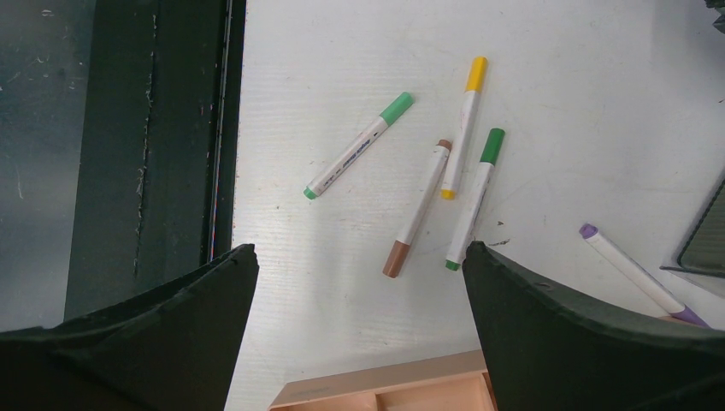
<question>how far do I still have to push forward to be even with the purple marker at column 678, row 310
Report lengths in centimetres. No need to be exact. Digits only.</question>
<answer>4</answer>
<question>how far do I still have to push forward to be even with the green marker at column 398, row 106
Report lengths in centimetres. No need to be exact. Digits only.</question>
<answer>19</answer>
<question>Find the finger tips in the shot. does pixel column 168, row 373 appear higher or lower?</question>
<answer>lower</answer>
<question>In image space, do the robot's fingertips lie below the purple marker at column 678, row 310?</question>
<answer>no</answer>
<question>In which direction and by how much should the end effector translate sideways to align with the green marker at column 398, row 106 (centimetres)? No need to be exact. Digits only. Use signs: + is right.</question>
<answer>3</answer>
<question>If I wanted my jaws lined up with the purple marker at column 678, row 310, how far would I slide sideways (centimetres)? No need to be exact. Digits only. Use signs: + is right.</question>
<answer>25</answer>
